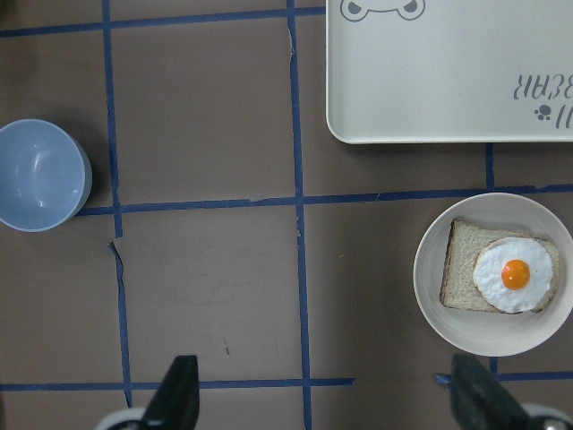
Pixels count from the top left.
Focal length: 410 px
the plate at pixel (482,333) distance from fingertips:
17.2 inches
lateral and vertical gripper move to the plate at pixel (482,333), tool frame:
9.1 inches to the right, 5.0 inches down
